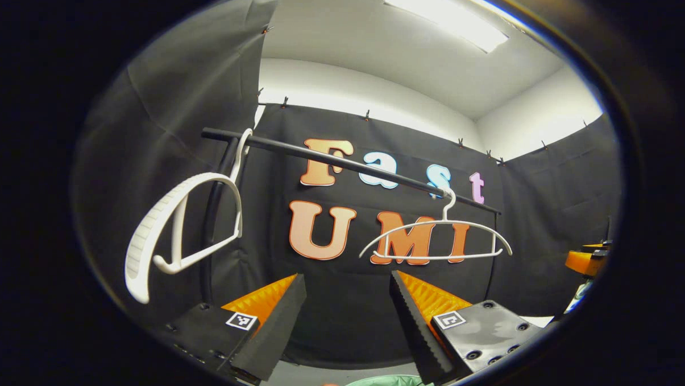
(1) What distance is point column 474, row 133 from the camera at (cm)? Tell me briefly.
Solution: Maybe 183.2 cm.
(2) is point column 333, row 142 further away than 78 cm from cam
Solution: Yes.
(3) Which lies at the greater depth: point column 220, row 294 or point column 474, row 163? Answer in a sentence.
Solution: That's point column 474, row 163.
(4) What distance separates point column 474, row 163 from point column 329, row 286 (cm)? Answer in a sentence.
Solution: My estimate is 137.6 cm.
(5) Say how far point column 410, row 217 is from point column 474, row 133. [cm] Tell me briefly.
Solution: Straight line: 195.4 cm.
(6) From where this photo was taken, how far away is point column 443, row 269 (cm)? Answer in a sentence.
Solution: I'd estimate 83.0 cm.
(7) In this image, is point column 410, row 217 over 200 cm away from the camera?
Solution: No.
